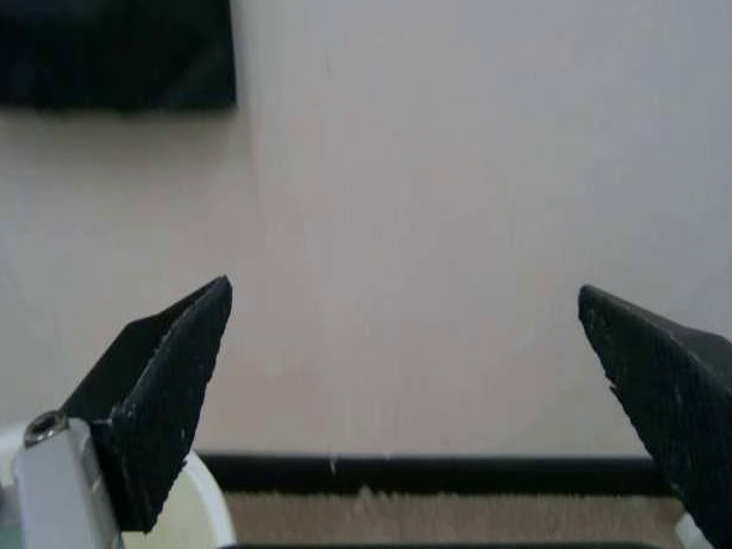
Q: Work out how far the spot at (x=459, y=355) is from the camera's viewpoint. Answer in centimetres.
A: 50.5 centimetres
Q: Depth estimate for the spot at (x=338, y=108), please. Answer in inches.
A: 16.0 inches
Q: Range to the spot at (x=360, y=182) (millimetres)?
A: 430 millimetres
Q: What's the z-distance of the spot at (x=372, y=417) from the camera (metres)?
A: 0.533 metres
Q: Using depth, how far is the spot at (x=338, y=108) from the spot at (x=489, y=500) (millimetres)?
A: 464 millimetres
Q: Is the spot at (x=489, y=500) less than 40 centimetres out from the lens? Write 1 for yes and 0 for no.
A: 0
